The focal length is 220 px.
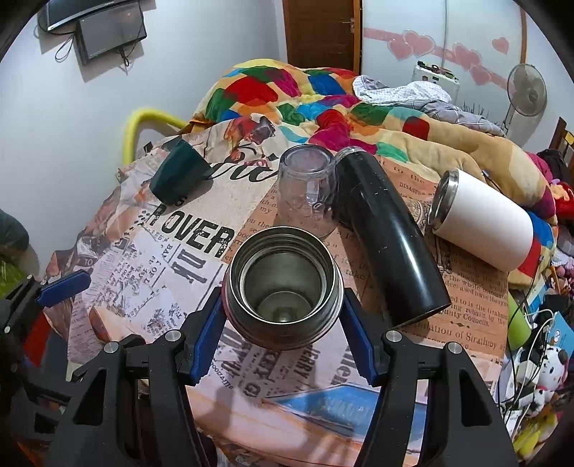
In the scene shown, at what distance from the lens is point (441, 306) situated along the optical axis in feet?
0.432

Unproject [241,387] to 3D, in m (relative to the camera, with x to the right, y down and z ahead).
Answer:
(-0.035, 0.137, 0.168)

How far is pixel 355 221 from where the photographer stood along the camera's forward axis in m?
0.217

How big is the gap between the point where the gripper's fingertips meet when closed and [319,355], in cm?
9.3

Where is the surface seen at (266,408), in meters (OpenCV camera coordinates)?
(-0.012, 0.152, 0.154)

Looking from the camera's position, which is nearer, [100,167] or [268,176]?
[268,176]

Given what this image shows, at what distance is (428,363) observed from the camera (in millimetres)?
60

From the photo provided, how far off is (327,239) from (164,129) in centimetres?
147.2

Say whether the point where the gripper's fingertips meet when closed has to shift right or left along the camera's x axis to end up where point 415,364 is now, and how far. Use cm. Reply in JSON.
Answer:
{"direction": "right", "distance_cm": 4.6}

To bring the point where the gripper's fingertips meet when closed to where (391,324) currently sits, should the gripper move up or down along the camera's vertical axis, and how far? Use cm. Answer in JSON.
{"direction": "down", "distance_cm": 3.4}

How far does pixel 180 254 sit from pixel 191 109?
1.552m

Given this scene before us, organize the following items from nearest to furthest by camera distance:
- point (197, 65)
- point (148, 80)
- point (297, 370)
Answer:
1. point (297, 370)
2. point (148, 80)
3. point (197, 65)

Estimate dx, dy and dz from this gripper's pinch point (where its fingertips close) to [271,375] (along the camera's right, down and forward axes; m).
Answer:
(-0.009, 0.088, 0.044)

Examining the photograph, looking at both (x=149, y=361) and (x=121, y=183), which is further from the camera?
(x=121, y=183)

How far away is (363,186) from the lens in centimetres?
21.2

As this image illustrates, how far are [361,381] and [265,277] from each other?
0.143 meters

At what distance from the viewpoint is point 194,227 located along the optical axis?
286 mm

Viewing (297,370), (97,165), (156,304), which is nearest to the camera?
(297,370)

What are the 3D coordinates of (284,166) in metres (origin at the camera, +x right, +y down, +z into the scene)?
(0.004, -0.068, 0.205)

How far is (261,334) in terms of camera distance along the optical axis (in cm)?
9.1

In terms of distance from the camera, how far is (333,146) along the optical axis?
1.614ft

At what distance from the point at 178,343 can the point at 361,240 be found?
184 millimetres

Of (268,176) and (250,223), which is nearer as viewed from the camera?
(250,223)

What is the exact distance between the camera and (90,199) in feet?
2.893

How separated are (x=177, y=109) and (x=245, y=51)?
1035 millimetres

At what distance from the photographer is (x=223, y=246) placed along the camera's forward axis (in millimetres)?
260

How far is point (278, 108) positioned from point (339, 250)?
0.574 metres
